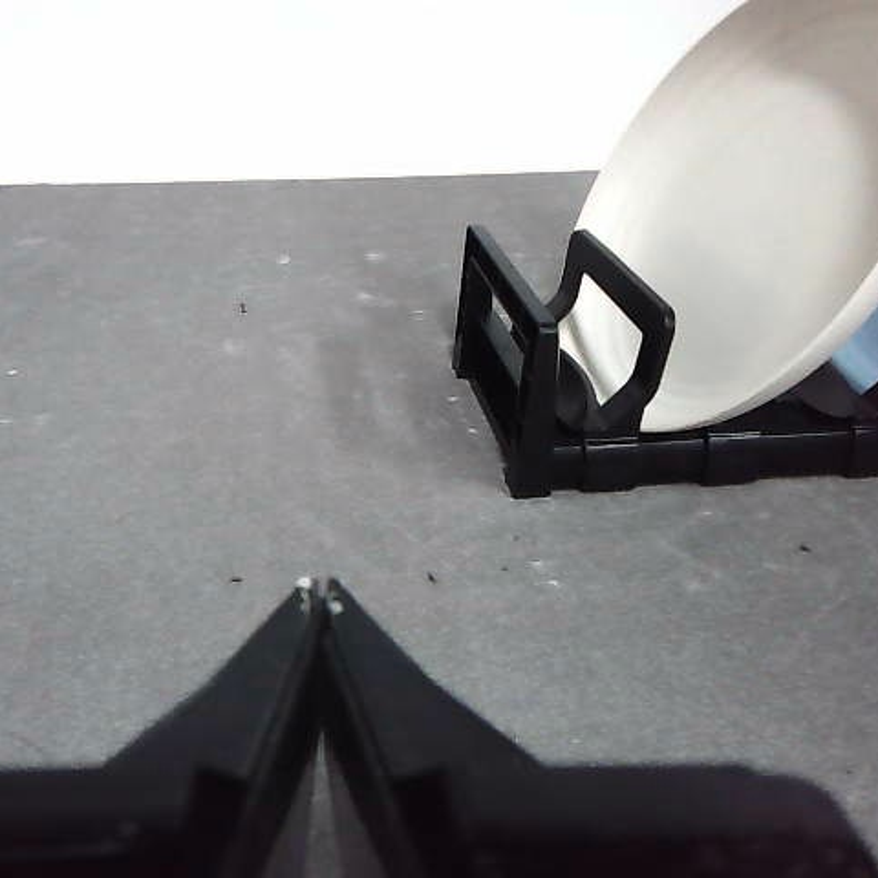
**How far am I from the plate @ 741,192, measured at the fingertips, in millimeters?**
about 331 mm

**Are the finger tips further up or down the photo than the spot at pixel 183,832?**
up

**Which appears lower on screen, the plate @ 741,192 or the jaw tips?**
the jaw tips

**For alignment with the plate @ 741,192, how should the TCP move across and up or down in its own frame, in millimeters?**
right 187 mm / up 45 mm

